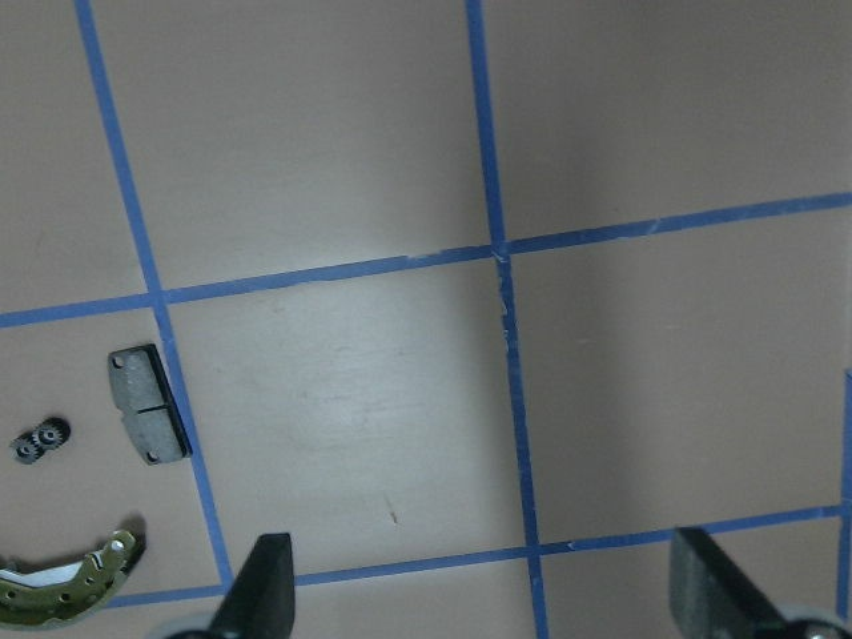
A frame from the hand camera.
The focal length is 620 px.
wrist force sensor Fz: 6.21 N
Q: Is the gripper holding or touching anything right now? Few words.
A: Nothing, it looks empty
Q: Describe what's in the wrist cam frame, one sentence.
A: A pale surface marked with a blue line grid, with a brake-pad-like part, two small dark gear-like pieces and a curved olive-green part on the left, and dark gripper fingertips at the bottom edge.
Q: How far forward is the gears at pixel (39, 439), measured from the fingertips along where the gripper points?
A: 27.6 centimeters
Q: right shift needed to reach the gears at pixel (39, 439)? Answer yes or no.
A: No
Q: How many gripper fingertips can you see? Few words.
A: Two
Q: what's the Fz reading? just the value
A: 6.21 N
